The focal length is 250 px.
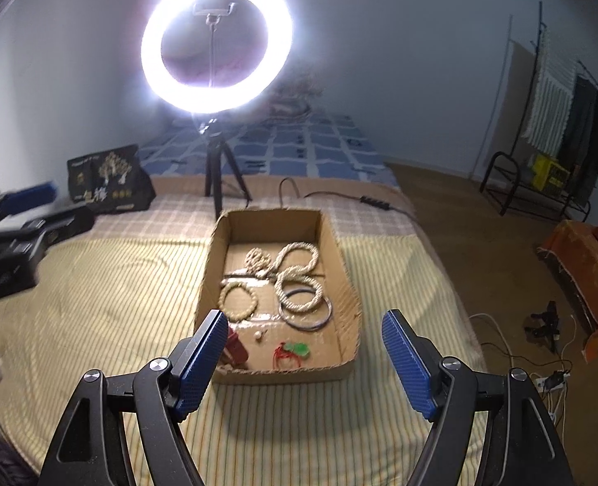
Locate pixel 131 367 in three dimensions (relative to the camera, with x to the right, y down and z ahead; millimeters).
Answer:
(-215, 158, 245)

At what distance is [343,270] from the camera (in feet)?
1.05

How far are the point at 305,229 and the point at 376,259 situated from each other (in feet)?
0.44

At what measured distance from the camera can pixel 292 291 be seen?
14.02 inches

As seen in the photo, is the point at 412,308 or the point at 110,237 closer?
the point at 412,308

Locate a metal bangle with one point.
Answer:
(325,321)

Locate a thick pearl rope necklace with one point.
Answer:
(298, 273)

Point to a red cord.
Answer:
(280, 351)

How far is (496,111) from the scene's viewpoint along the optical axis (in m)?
1.33

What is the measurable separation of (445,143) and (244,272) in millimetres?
1890

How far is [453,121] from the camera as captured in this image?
1469mm

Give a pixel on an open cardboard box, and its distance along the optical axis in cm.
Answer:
(269,225), 42.2 cm

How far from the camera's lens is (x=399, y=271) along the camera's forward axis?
402mm

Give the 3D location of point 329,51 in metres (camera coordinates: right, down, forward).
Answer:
(0.185, -1.197, 1.253)

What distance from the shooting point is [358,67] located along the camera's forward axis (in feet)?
4.32

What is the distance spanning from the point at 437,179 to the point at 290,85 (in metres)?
1.25

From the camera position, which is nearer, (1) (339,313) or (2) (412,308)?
(1) (339,313)

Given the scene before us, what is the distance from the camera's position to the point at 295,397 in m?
0.25

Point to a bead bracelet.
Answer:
(236,297)

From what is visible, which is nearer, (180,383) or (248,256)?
(180,383)

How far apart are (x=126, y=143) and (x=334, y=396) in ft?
3.59

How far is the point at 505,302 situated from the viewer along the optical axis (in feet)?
2.52
